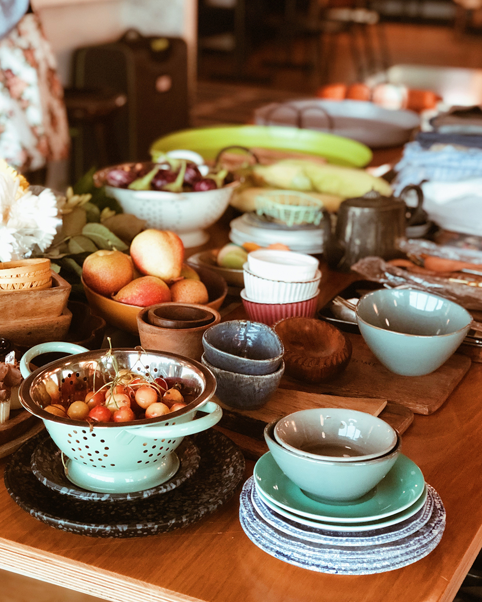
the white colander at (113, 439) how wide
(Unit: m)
Roughly 0.213 m.
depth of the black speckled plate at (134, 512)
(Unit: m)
Roughly 1.133 m.
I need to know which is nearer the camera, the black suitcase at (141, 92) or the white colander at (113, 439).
The white colander.
